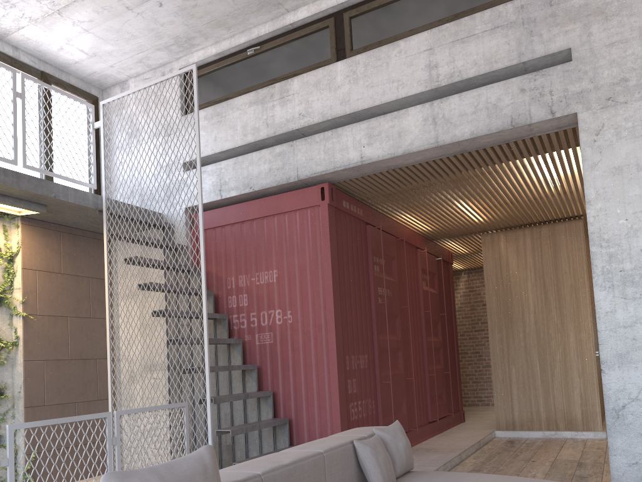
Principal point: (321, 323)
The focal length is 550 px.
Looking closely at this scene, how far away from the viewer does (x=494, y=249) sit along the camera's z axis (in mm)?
8665

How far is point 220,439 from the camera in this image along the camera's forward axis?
6.24 metres

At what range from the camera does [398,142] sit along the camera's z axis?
5.33m

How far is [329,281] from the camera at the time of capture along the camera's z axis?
5.76m

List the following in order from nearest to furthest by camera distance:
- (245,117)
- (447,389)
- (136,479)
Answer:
(136,479) → (245,117) → (447,389)

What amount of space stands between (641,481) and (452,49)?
13.3 ft

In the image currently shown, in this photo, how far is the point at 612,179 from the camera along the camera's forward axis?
443 cm

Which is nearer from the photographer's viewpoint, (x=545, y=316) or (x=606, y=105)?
(x=606, y=105)

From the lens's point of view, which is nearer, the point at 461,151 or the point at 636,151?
the point at 636,151

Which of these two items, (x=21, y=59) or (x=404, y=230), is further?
(x=404, y=230)

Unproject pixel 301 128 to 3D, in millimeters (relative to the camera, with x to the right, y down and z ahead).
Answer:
(-212, -2093, 5890)

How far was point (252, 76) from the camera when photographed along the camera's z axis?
20.8ft

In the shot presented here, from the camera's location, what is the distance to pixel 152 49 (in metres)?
6.55

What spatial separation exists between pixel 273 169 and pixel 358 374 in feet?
8.07

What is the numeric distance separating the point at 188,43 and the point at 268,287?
3.07 metres

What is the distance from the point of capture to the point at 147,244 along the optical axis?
6.27 metres

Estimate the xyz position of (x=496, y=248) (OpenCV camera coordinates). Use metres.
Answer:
(2.77, -1.19, 8.65)

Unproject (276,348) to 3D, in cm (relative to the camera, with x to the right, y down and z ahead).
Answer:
(-49, 27, 607)

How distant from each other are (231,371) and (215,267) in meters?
1.27

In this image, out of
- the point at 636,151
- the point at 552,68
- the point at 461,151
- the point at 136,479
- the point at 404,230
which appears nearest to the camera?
the point at 136,479

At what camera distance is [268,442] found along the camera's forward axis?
594 centimetres

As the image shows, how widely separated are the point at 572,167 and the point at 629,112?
1592mm

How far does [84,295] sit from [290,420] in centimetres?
298
